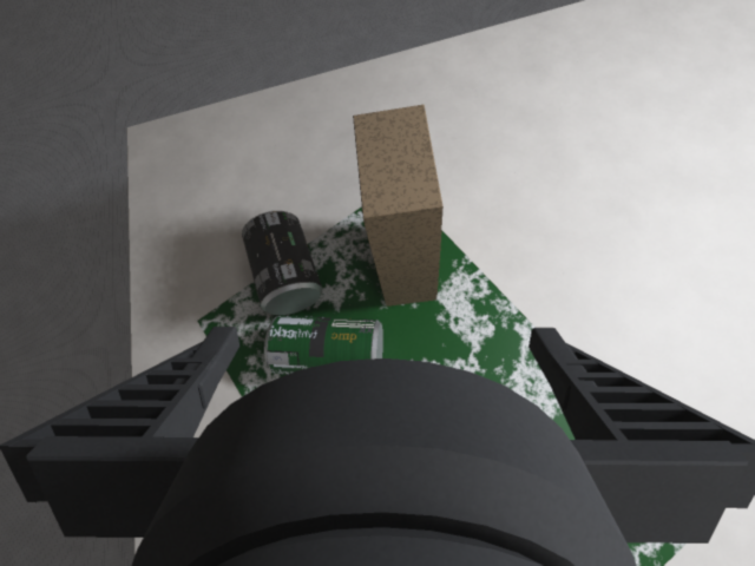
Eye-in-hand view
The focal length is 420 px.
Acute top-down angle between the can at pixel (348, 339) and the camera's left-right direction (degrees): 4
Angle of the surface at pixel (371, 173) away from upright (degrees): 90
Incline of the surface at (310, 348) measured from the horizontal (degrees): 17
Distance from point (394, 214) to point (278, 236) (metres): 0.21
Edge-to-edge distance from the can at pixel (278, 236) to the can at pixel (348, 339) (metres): 0.01
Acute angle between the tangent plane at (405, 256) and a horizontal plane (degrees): 90
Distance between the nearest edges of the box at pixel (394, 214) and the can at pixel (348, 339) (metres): 0.03
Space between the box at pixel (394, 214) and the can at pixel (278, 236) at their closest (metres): 0.07
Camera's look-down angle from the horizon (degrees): 67
